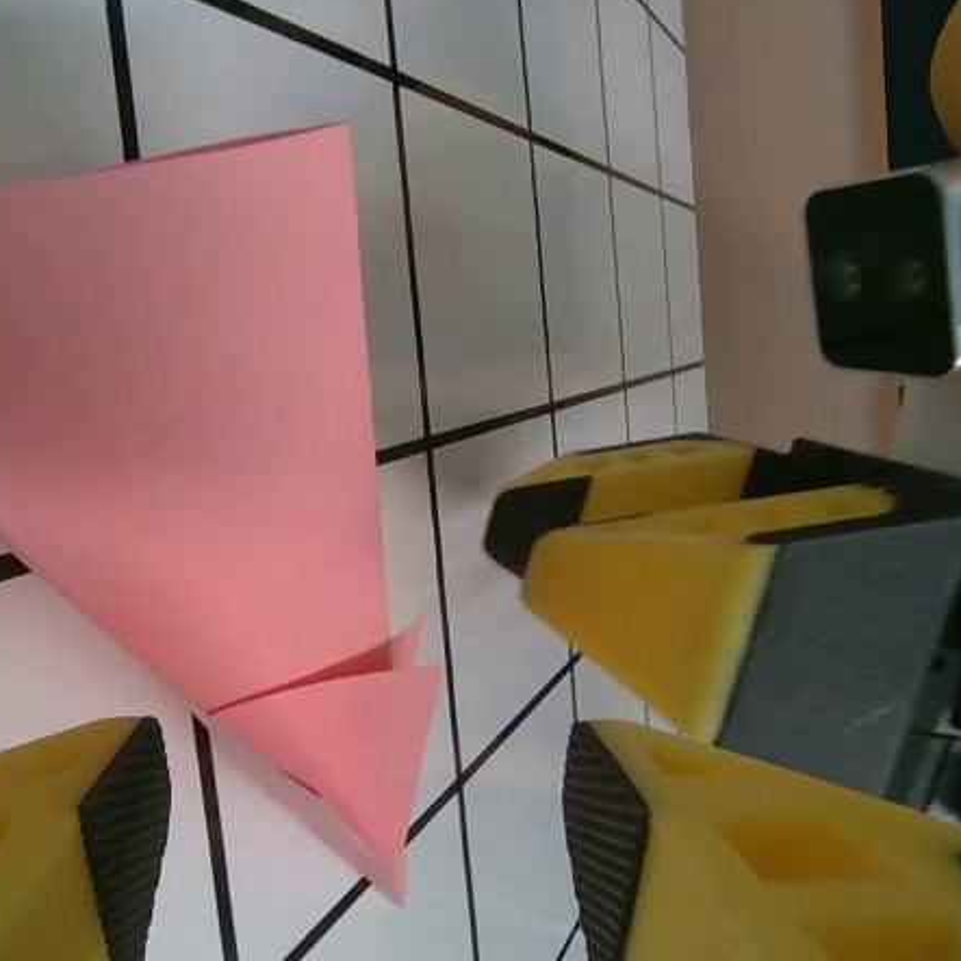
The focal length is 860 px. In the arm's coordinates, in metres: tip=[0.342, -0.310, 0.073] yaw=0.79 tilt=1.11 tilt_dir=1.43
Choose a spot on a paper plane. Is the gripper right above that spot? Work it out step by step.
Paper plane: pixel (142, 374)
Spot straight below the gripper: (3, 699)
Offset right in the picture ≈ 0.007 m
Offset up in the picture ≈ 0.047 m
Picture right, in the arm's axes = (cos(yaw), sin(yaw)) = (cos(0.79), sin(0.79)) = (0.704, 0.710)
Picture up, in the arm's axes = (-sin(yaw), cos(yaw)) = (-0.710, 0.704)
Move = offset right × picture right + offset up × picture up = 0.007 × (0.704, 0.710) + 0.047 × (-0.710, 0.704) = (-0.028, 0.038) m
Goal = tip + move = (0.342, -0.310) + (-0.028, 0.038) = (0.314, -0.272) m
Length of the move = √((-0.028)² + 0.038²) = 0.047 m
Lined up (within 0.02 m)? 0.047 ≥ 0.02, so no
